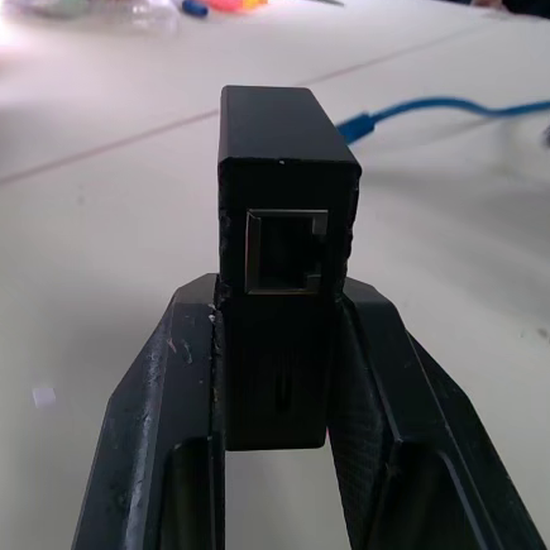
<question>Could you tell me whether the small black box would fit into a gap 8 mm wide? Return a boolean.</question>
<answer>False</answer>
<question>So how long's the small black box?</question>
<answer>66 mm.</answer>
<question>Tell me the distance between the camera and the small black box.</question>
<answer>74 mm.</answer>
